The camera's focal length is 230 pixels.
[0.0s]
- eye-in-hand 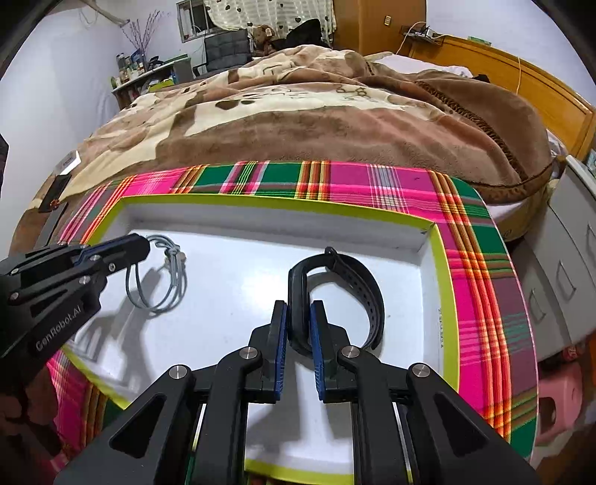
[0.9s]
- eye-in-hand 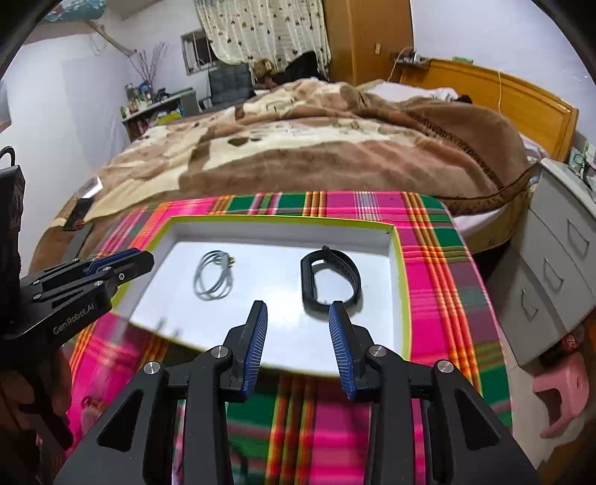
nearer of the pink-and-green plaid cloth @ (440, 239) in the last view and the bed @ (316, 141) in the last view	The pink-and-green plaid cloth.
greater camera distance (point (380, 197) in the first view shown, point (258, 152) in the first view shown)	Point (258, 152) in the first view shown.
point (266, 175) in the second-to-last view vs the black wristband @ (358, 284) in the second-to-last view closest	The black wristband @ (358, 284) in the second-to-last view.
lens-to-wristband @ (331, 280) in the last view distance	0.219 m.
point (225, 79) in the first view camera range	0.793 m.
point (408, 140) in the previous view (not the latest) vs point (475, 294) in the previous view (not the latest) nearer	Point (475, 294) in the previous view (not the latest).
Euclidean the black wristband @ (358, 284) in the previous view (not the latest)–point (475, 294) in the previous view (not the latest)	0.099 m.
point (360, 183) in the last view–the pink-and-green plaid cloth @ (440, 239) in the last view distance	0.243 m.
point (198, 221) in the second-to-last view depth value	0.178 m.
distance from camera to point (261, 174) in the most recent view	0.525 m.
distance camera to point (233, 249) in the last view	0.263 m.
